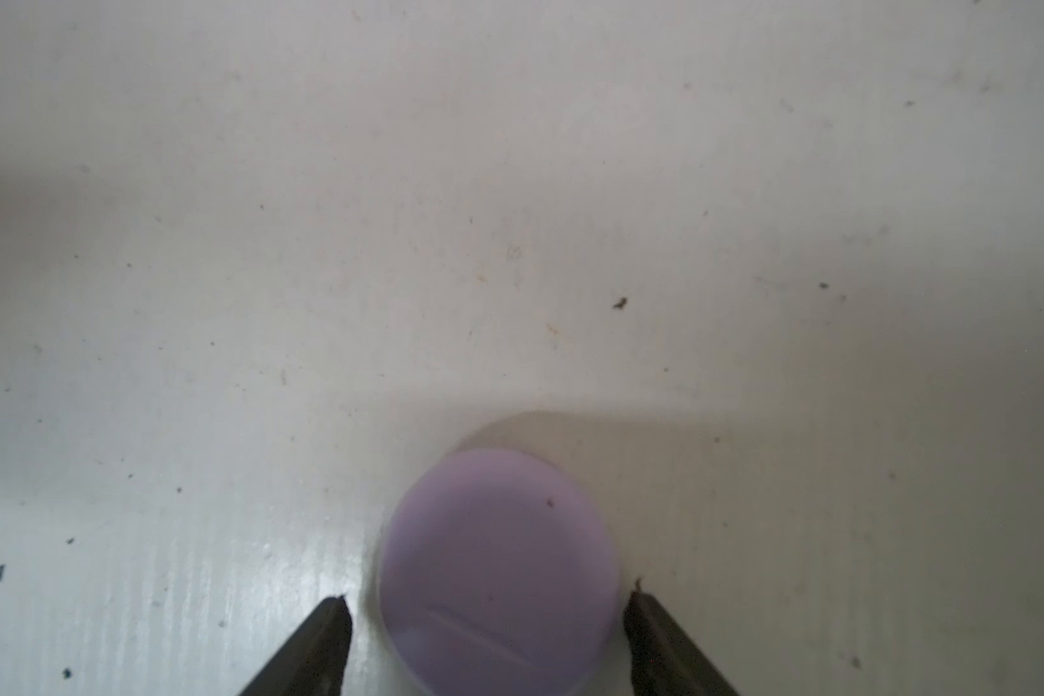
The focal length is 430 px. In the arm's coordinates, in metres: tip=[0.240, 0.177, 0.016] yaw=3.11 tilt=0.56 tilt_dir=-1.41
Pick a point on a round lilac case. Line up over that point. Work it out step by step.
Round lilac case: at (498, 587)
Where the gripper would land: (481, 621)
Offset right in the picture ≈ 0.004 m
Offset up in the picture ≈ 0.009 m
Picture right, in the arm's axes = (cos(yaw), sin(yaw)) = (cos(3.11), sin(3.11)) = (-1.000, 0.032)
Picture up, in the arm's axes = (-sin(yaw), cos(yaw)) = (-0.032, -1.000)
Move = offset right · picture right + offset up · picture up = 0.004 · (-1.000, 0.032) + 0.009 · (-0.032, -1.000) = (-0.004, -0.009) m
Goal = tip + move = (0.240, 0.177) + (-0.004, -0.009) = (0.236, 0.168) m
Length of the move = √((-0.004)² + (-0.009)²) = 0.010 m
Lined up already (within 0.02 m)? 0.010 < 0.02, so yes
